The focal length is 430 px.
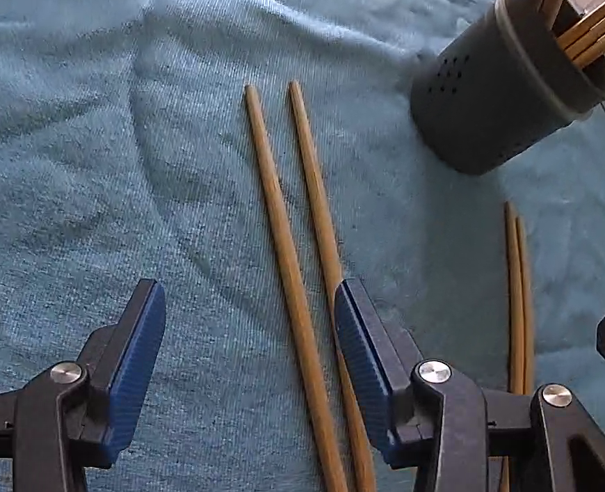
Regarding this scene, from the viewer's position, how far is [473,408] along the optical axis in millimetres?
72

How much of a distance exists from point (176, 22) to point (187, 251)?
11.7 centimetres

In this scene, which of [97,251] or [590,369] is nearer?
[97,251]

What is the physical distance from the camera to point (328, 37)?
0.224 meters

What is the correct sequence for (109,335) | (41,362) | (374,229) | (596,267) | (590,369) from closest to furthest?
(109,335) → (41,362) → (374,229) → (590,369) → (596,267)

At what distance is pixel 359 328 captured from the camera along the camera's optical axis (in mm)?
99

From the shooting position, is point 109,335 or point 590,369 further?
point 590,369

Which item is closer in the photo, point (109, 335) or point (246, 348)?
point (109, 335)

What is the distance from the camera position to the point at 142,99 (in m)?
0.166

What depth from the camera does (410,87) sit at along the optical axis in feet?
0.794

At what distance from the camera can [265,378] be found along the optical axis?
0.158 m

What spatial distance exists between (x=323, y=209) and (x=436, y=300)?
75 millimetres

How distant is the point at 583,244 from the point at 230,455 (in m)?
0.291

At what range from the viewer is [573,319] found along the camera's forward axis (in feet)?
0.829

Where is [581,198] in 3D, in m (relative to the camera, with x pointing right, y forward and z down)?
(0.237, 0.303, -0.029)

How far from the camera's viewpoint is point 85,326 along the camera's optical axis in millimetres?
133

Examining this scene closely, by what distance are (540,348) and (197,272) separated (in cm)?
20.7

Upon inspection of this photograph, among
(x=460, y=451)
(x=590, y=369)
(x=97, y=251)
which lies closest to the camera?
(x=460, y=451)

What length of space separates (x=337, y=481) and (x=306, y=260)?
0.306ft

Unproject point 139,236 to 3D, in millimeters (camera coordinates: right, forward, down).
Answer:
(-61, 152, -2)

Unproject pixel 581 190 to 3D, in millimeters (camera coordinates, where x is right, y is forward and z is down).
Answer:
(239, 307, -37)

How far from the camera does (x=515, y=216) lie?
0.826 feet

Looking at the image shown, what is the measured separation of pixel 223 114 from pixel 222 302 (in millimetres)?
83
